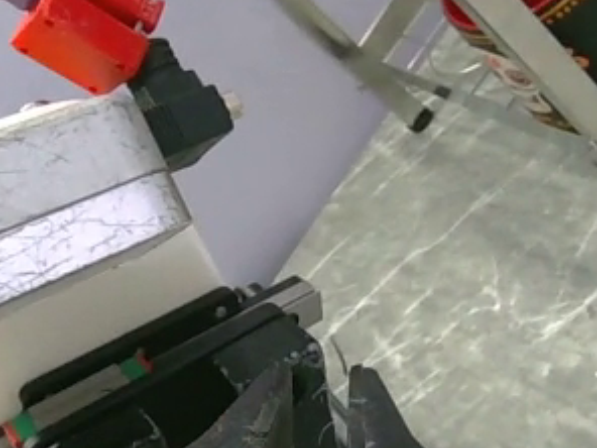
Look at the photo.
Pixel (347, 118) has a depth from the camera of 29.0 in.
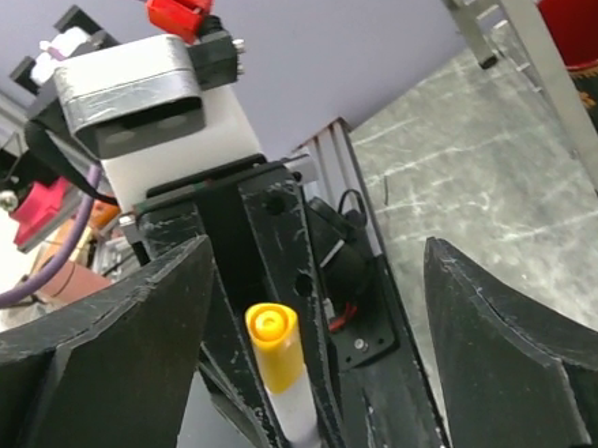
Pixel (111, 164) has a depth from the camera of 8.0 in.
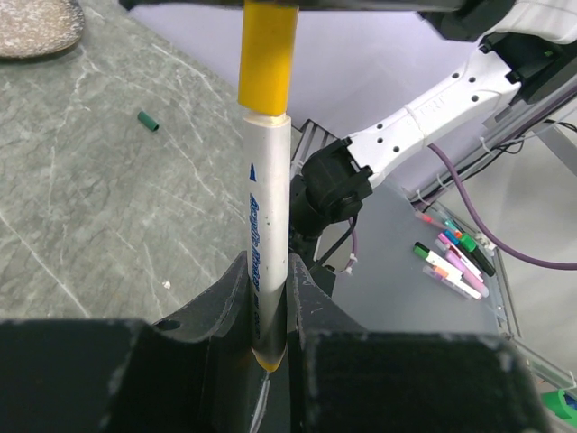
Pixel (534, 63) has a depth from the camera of 14.5 in.
